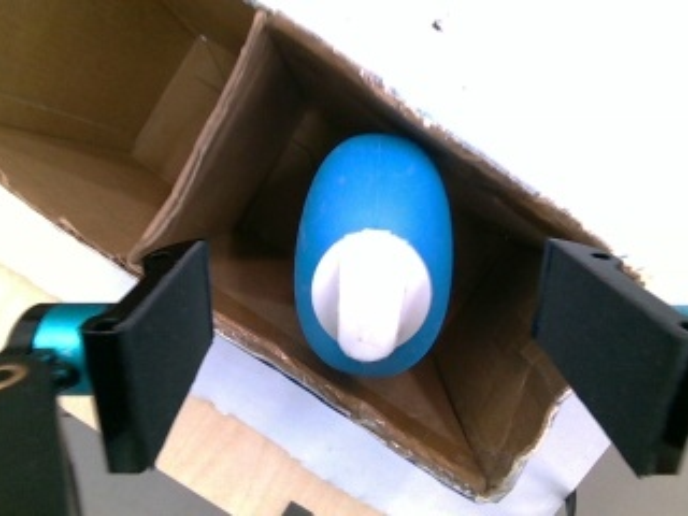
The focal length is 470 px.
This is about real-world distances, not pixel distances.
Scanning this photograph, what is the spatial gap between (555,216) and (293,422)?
0.260 m

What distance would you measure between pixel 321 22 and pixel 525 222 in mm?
200

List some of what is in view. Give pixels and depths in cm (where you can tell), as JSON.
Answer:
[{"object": "box", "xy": [201, 138]}, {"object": "bottle", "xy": [373, 252], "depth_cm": 12.7}]

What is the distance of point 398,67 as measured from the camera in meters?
0.303

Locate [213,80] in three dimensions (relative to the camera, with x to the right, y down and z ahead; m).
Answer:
(-0.087, -0.119, 0.310)

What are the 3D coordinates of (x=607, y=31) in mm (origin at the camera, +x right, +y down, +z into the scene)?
(165, -142, 293)

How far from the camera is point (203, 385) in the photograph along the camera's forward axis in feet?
1.132

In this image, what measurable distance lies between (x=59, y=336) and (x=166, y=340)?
0.017 metres

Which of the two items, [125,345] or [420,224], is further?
[420,224]

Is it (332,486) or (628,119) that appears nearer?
(628,119)

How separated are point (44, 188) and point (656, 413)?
197 mm

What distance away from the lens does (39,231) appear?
0.336 metres

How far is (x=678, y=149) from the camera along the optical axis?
300 millimetres

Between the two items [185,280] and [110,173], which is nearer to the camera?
[185,280]

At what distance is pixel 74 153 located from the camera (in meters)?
0.235

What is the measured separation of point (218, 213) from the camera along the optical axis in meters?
0.225

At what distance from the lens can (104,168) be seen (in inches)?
9.68

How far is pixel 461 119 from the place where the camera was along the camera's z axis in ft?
1.001
